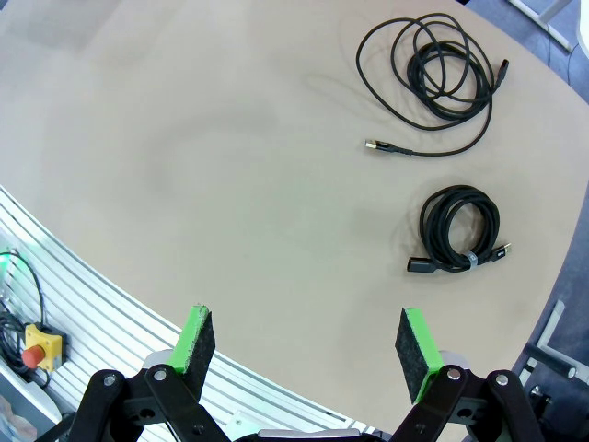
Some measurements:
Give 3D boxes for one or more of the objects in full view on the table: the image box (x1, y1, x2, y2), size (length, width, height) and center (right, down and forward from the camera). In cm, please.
coiled black cable: [407, 185, 511, 273]; [14.4, 9.9, 2.5]; [20.1, 0.8, 36.5] cm
coiled black cable: [355, 13, 509, 157]; [25.3, 19.5, 7.2]; [17.2, -18.6, 34.9] cm

